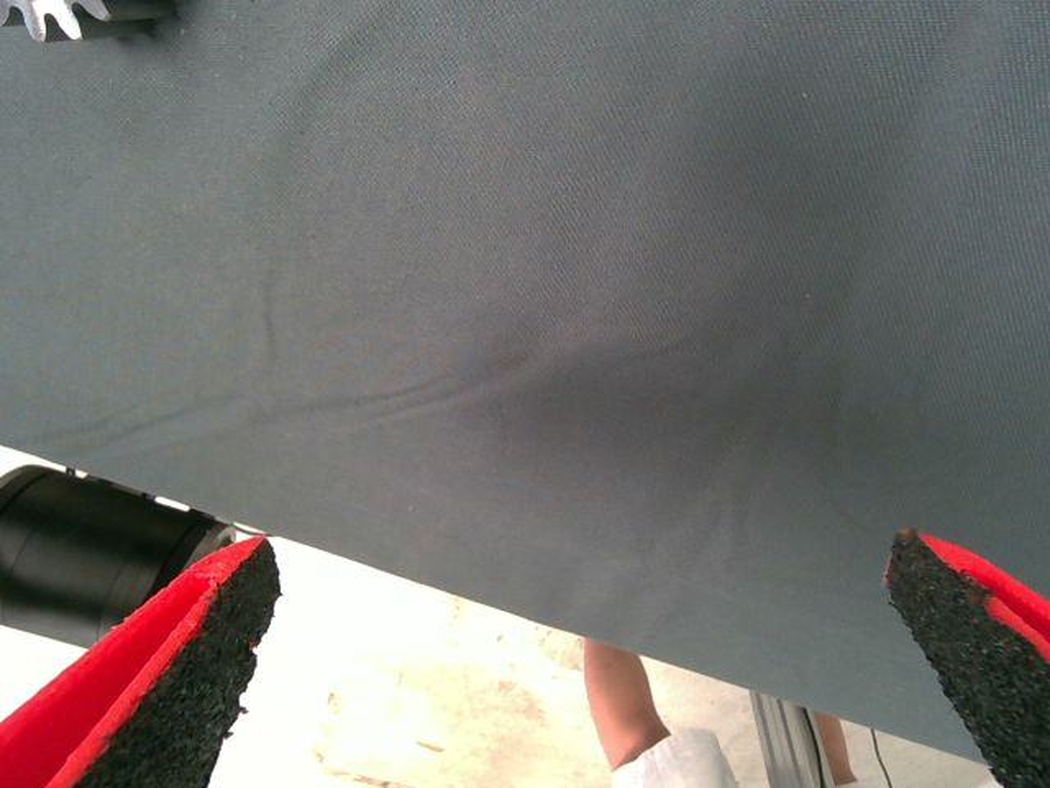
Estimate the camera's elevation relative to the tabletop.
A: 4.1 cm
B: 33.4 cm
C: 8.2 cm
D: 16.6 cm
D: 16.6 cm
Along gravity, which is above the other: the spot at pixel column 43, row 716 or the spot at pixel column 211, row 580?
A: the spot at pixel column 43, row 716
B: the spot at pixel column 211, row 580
A: the spot at pixel column 43, row 716
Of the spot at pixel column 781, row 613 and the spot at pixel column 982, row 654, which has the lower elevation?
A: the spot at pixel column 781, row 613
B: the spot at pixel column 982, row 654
A: the spot at pixel column 781, row 613
